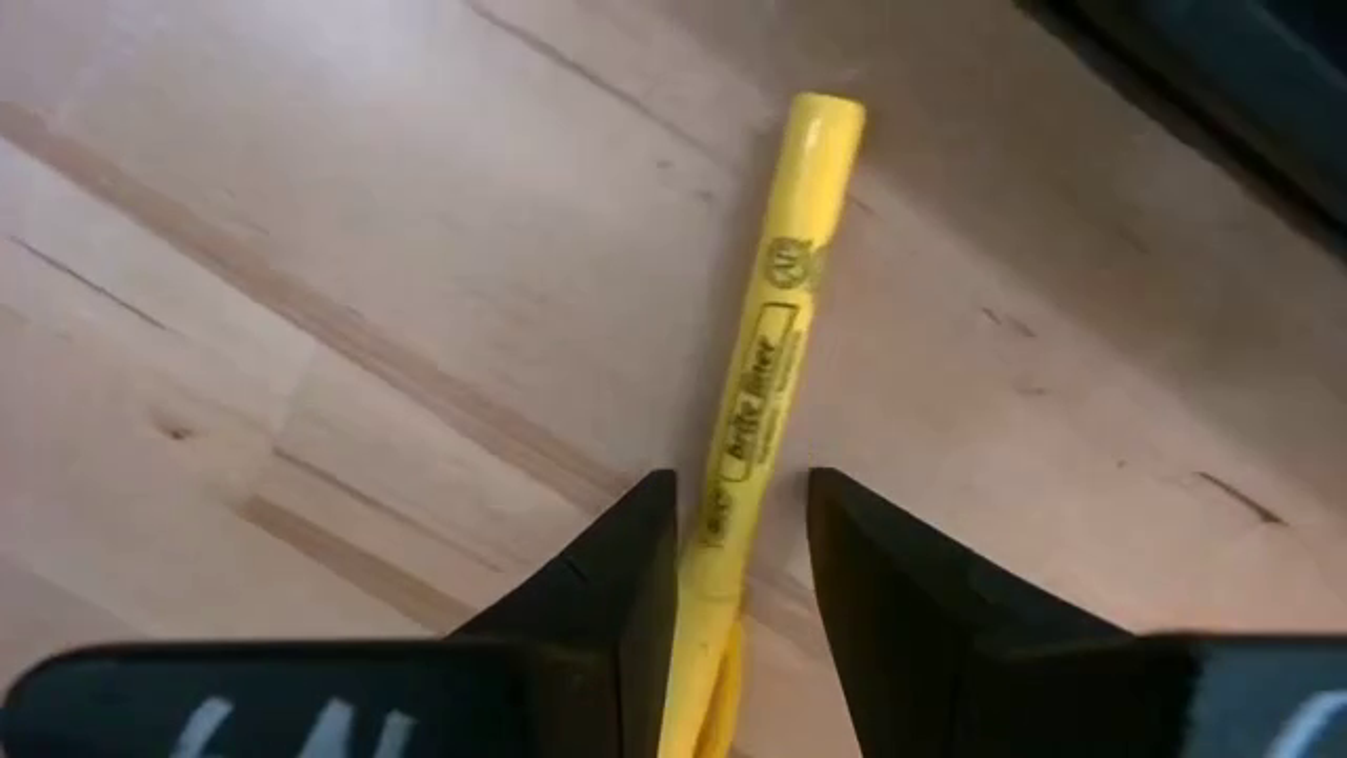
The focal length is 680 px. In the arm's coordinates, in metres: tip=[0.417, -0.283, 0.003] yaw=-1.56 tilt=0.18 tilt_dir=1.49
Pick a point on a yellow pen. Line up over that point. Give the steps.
Yellow pen: at (769, 361)
Where the gripper would land: (750, 495)
Error right in the picture ≈ 0.002 m
Error up in the picture ≈ 0.024 m
Picture right, in the arm's axes = (cos(yaw), sin(yaw)) = (cos(-1.56), sin(-1.56)) = (0.011, -1.000)
Picture up, in the arm's axes = (-sin(yaw), cos(yaw)) = (1.000, 0.011)
Move = error right · picture right + error up · picture up = 0.002 · (0.011, -1.000) + 0.024 · (1.000, 0.011) = (0.024, -0.002) m
Target = tip + move = (0.417, -0.283) + (0.024, -0.002) = (0.441, -0.285) m
Length of the move = √(0.024² + (-0.002)²) = 0.024 m
Lined up already (within 0.02 m)? 0.024 ≥ 0.02, so no
